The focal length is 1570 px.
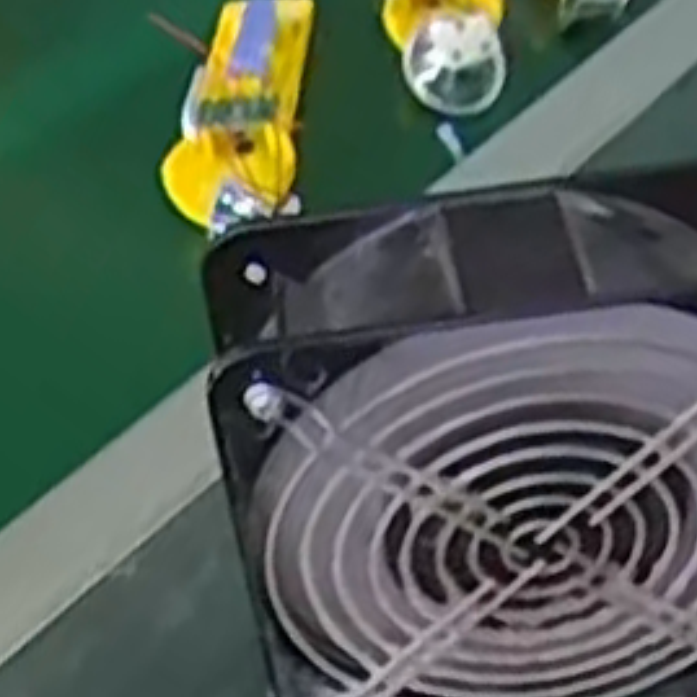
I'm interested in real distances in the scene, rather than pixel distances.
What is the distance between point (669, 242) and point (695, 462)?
0.054 m

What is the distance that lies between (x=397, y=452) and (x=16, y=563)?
187 mm

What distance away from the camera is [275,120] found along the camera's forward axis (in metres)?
0.668

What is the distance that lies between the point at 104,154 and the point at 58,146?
3.4 centimetres

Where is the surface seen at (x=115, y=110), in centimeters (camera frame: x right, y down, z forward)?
(-16.6, -17.0, 114.3)

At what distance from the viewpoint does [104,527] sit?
510 mm

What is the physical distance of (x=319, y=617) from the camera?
403mm

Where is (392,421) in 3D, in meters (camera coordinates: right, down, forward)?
(0.010, 0.017, 0.360)

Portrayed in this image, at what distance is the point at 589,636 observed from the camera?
1.367 ft

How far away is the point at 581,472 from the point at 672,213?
0.069 m

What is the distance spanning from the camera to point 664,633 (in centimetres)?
41.5

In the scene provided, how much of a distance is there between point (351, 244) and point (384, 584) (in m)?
0.086

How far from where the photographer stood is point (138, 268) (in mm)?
1196

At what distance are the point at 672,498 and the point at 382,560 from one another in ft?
0.242

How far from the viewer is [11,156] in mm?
1166

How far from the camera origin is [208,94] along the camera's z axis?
0.676 m

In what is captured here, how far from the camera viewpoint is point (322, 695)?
1.389 feet

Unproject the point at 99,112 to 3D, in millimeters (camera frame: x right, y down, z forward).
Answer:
(-178, -168, 1146)
